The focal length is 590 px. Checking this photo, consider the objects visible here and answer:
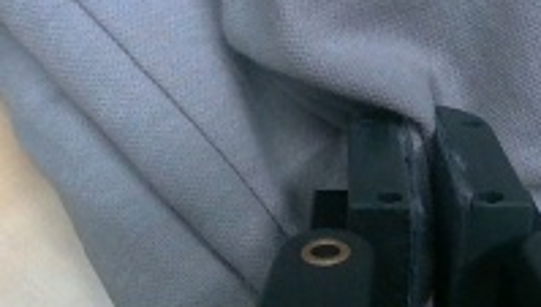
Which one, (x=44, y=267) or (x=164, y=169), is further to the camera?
(x=44, y=267)

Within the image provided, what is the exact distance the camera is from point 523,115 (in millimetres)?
96

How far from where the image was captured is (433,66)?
0.331 feet

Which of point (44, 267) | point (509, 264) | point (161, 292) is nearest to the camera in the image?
point (509, 264)

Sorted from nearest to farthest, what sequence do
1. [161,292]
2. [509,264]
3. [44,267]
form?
1. [509,264]
2. [161,292]
3. [44,267]

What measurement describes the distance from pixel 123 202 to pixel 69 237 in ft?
0.074

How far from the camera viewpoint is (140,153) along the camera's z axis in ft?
0.317

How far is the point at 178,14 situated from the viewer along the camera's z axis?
0.106m

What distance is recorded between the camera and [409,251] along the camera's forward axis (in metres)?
0.076

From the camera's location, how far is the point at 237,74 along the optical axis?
10.4cm

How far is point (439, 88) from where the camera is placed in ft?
0.328

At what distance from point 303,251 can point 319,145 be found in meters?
0.031

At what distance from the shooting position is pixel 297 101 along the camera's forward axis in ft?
0.338

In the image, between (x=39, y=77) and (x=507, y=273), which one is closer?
(x=507, y=273)

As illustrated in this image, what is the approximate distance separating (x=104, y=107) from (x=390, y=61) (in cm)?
4.7

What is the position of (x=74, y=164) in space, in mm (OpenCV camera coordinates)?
(-31, 2, 100)

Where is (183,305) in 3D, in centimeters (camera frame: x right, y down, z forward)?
(-1.3, 2.3, 9.2)

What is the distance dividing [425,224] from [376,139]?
0.049 feet

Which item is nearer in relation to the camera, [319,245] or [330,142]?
[319,245]

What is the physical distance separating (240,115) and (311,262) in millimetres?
36

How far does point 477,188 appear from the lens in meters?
0.075

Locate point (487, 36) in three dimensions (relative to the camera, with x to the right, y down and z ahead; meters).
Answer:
(0.039, -0.021, 0.100)
